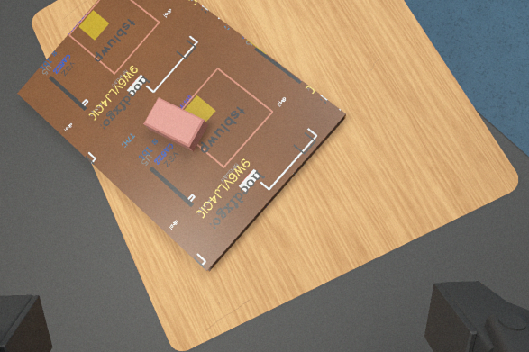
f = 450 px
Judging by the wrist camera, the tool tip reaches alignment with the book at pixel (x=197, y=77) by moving up.
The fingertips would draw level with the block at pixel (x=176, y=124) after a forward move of two hundred sixty-seven millimetres.
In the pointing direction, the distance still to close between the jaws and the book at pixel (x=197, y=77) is three hundred three millimetres.
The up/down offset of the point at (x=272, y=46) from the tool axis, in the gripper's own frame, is forty millimetres up.
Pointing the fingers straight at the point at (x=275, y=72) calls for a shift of thirty-four millimetres to the right and twenty-two millimetres up.
